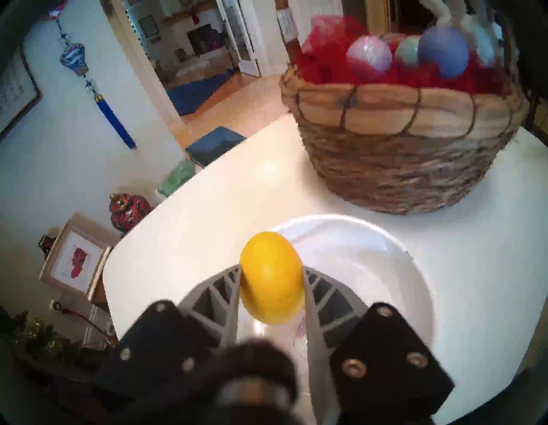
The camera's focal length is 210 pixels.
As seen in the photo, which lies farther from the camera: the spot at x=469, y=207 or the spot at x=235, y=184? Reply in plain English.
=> Of the two, the spot at x=469, y=207 and the spot at x=235, y=184, the farther is the spot at x=235, y=184.
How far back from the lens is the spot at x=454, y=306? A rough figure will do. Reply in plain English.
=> The distance from the camera to the spot at x=454, y=306 comes out to 14 cm.
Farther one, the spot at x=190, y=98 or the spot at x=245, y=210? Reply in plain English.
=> For the spot at x=190, y=98 versus the spot at x=245, y=210, the deeper object is the spot at x=190, y=98.
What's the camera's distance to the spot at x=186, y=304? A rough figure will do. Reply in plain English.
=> From the lens, the spot at x=186, y=304 is about 8 cm away.
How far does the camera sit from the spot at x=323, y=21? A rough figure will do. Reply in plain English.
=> The spot at x=323, y=21 is at a depth of 18 cm.
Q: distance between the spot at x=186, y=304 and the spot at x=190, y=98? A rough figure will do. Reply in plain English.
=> Taking depth into account, the spot at x=186, y=304 and the spot at x=190, y=98 are 389 cm apart.
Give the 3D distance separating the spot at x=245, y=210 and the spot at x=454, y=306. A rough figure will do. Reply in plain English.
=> The actual distance between the spot at x=245, y=210 and the spot at x=454, y=306 is close to 23 cm.
